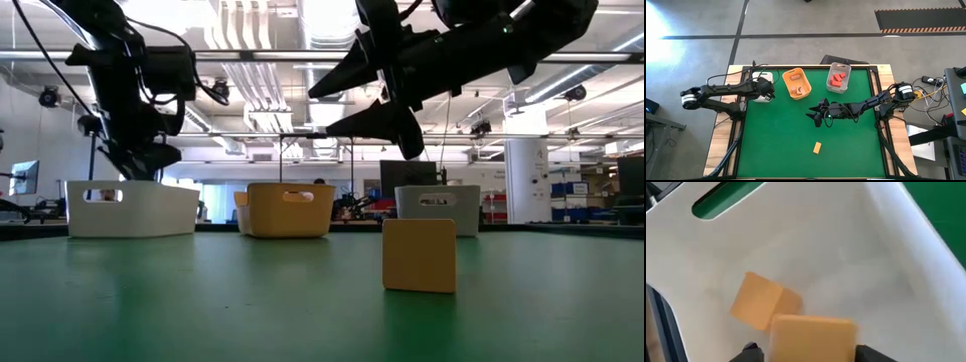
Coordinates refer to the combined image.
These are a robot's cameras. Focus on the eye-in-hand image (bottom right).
1. How should I move, left or right, to get my gripper in line with the smooth white plastic bin at x=920, y=297? Reply in plain English.
Right.
2. What's the camera depth reading for the smooth white plastic bin at x=920, y=297 in metres? Reply in plain English.
It's roughly 0.167 m from the lens.
3. Which ways, and how much each, should the gripper shift so its fingertips land on the yellow-orange block at x=811, y=354 in metres? Reply in plain English.
About 0.000 m to the right, 0.003 m up and 0.005 m back.
